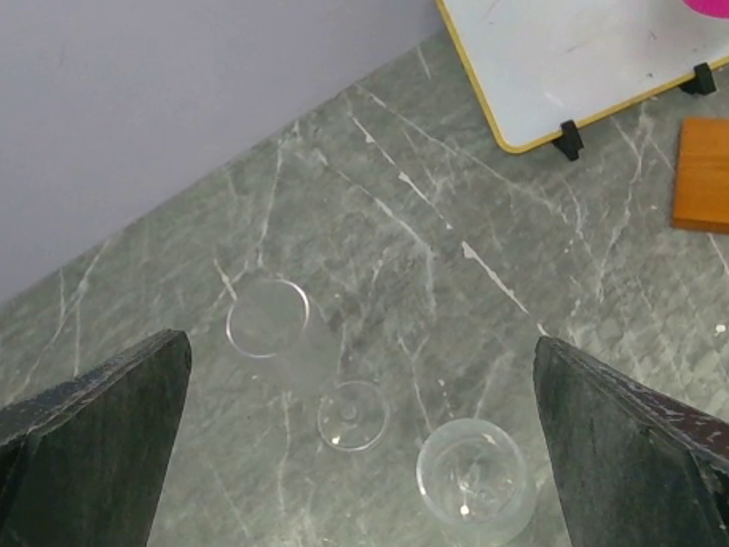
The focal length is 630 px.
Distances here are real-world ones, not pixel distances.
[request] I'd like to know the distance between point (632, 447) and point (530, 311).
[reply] Looks like 48.5 centimetres.
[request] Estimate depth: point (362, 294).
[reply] Point (362, 294) sits about 61.9 centimetres away.
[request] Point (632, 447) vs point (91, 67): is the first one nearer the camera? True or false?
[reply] True
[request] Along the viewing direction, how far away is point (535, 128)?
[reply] 62.3 centimetres from the camera.
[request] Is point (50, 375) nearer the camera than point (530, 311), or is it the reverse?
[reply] It's point (530, 311).
